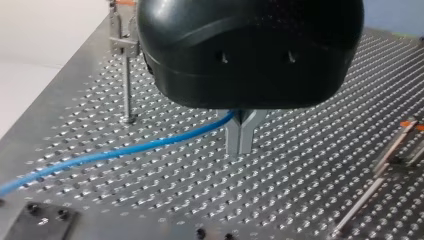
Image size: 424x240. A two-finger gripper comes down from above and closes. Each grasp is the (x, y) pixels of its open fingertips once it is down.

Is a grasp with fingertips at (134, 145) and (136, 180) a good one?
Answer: Yes

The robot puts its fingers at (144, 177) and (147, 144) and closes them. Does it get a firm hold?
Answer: Yes

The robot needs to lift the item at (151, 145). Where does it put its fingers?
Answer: [[133, 154], [137, 169]]

